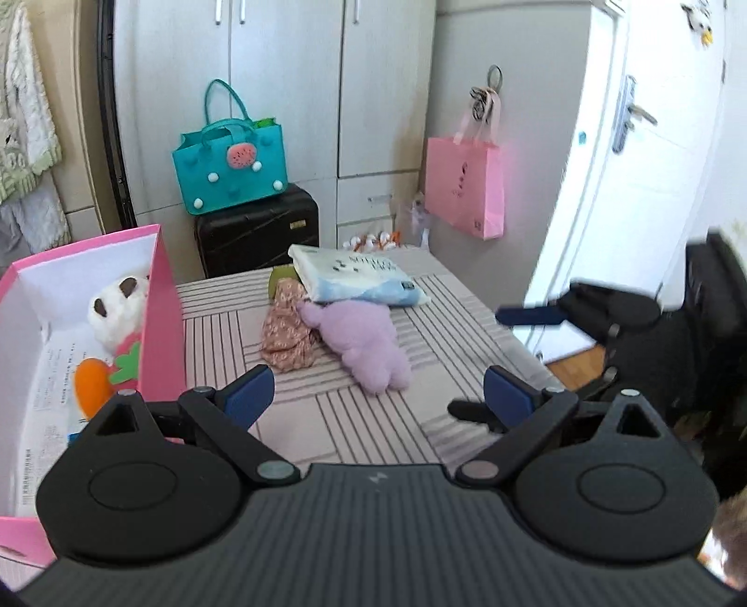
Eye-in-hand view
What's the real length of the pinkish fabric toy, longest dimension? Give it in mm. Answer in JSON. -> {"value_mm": 103}
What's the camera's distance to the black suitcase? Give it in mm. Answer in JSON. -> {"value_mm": 890}
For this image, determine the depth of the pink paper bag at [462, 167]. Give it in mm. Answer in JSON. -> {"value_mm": 963}
